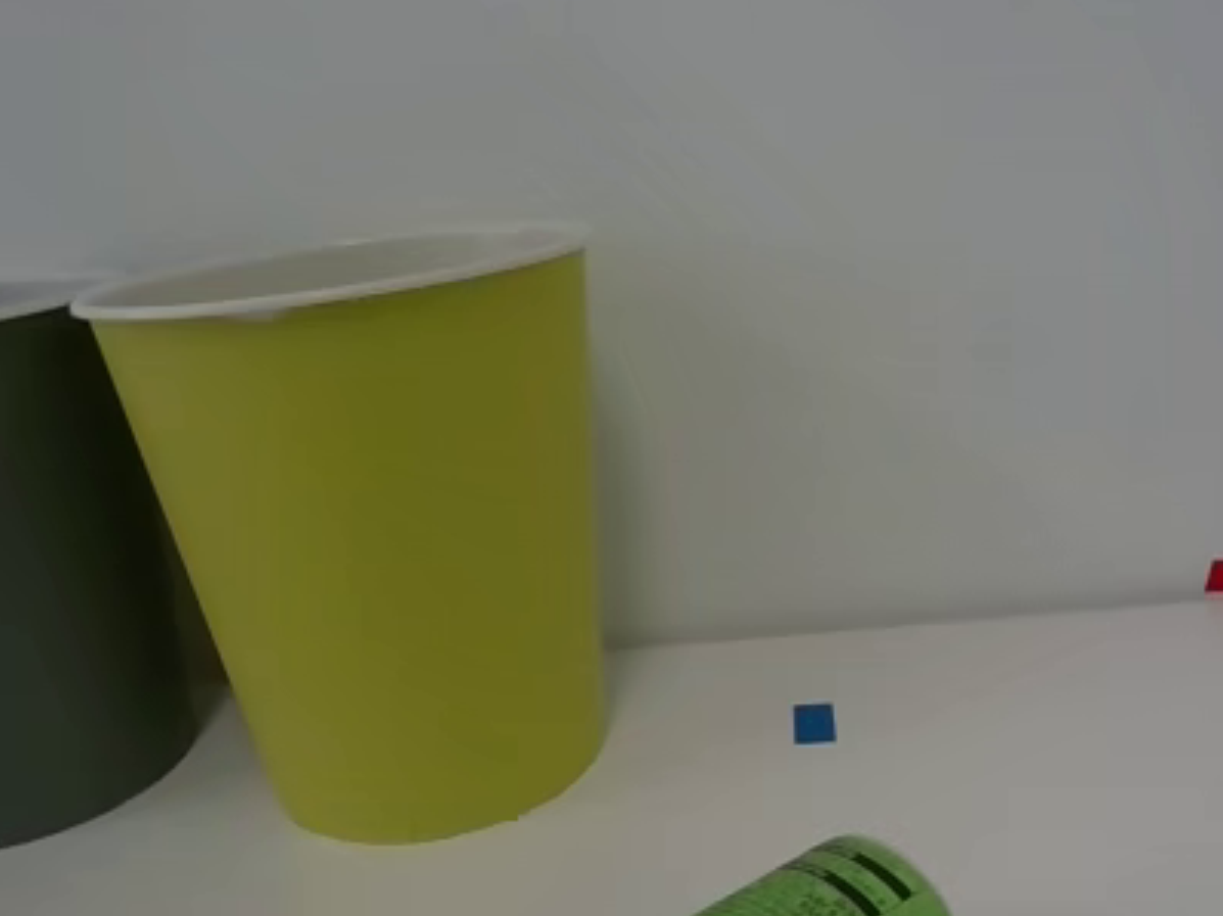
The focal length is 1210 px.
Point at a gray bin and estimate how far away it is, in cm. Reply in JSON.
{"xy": [53, 647], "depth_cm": 51.6}
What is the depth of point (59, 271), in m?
0.600
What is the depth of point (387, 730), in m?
0.492
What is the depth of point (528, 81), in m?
0.552
